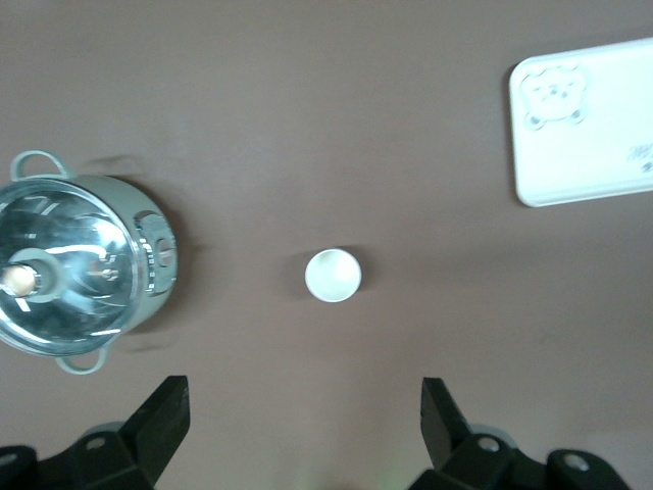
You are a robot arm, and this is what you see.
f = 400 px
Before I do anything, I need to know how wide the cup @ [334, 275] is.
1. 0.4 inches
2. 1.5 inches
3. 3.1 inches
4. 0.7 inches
3
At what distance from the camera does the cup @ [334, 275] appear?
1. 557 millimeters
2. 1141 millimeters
1
